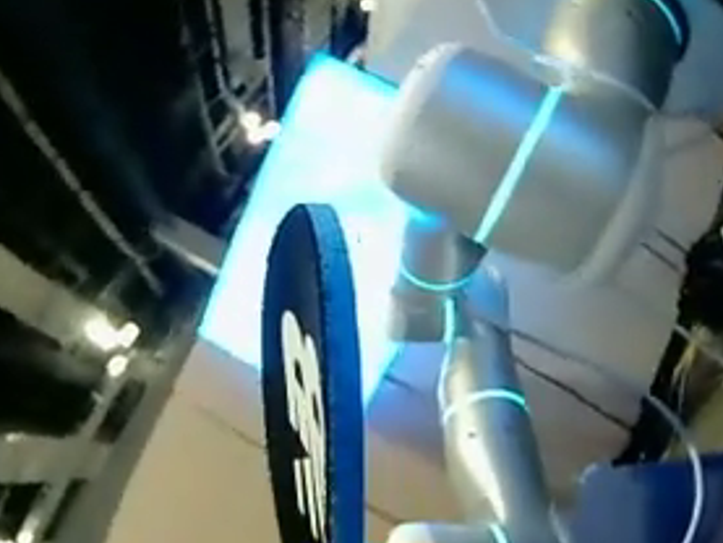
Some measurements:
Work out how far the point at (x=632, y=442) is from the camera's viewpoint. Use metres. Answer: 2.09
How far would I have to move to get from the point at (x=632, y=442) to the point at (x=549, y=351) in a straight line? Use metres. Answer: 0.57
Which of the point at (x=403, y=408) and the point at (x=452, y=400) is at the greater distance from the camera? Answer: point at (x=403, y=408)
